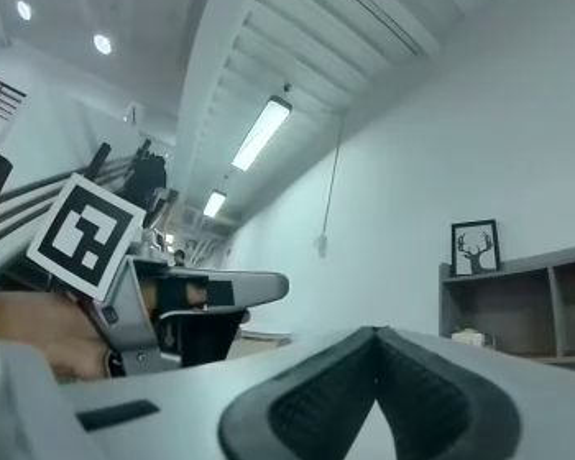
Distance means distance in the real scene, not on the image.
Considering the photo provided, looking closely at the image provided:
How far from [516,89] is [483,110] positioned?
166 mm

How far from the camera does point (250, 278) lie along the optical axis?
18.1 cm

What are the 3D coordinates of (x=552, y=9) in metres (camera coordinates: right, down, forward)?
(1.075, -1.012, 0.418)

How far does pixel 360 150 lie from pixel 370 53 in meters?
0.766

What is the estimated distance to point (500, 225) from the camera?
58.5cm

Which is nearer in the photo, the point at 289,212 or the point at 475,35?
the point at 475,35

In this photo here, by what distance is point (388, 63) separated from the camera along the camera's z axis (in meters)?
1.512

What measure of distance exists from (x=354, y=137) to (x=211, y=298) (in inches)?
71.46

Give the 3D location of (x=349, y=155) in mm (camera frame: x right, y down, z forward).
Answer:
(427, -545, 1713)

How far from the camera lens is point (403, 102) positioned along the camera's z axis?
129.2 centimetres

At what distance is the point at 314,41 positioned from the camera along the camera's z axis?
5.187 ft

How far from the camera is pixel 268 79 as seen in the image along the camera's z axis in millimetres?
2051

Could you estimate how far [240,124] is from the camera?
8.912ft

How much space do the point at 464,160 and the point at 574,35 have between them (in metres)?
0.730

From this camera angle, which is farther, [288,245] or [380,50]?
[288,245]

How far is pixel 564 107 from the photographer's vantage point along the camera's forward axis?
1.347 ft

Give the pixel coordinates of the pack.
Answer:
(469, 337)

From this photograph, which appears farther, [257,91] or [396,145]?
[257,91]
